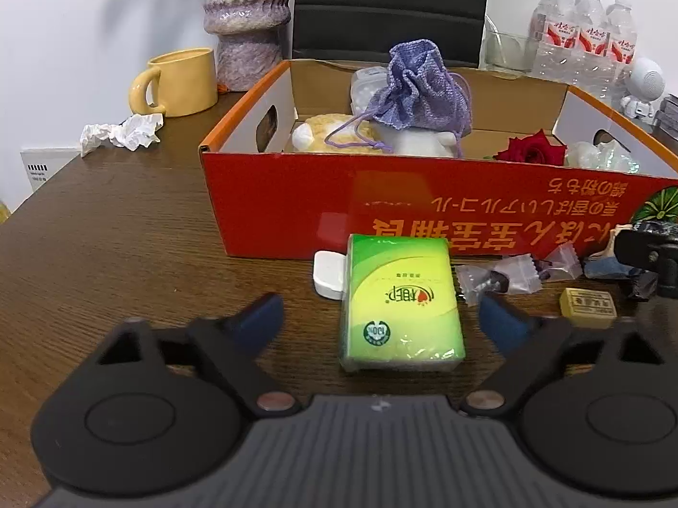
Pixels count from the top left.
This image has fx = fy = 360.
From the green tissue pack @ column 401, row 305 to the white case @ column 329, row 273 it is 0.046m.
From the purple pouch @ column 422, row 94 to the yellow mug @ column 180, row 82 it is 0.336m.
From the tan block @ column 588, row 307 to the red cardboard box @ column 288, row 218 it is 0.170m.
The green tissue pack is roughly 0.050m across.
